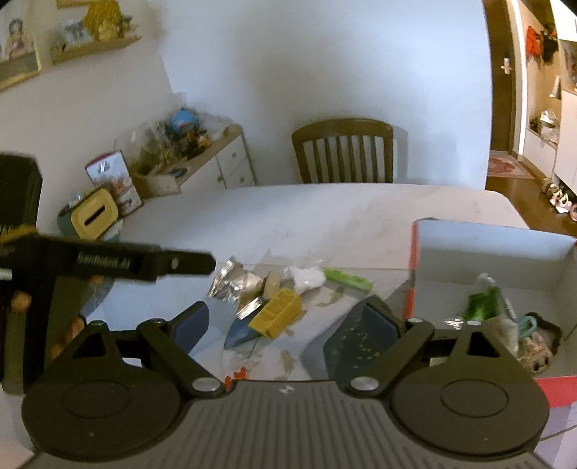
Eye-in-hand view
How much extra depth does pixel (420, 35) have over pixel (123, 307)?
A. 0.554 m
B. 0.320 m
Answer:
B. 0.320 m
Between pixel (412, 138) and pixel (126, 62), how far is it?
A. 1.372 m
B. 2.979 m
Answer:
A. 1.372 m
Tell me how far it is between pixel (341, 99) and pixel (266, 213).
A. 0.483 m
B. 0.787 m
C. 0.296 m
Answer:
B. 0.787 m
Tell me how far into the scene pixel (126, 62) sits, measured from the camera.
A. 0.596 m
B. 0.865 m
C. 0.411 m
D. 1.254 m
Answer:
B. 0.865 m
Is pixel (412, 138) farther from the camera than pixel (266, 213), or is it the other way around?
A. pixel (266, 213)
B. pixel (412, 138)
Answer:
B. pixel (412, 138)
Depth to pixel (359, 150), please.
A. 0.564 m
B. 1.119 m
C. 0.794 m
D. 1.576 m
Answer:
B. 1.119 m
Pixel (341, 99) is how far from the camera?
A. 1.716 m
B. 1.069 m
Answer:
B. 1.069 m
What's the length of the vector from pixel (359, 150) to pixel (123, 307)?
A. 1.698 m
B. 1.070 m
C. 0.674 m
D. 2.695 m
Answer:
B. 1.070 m
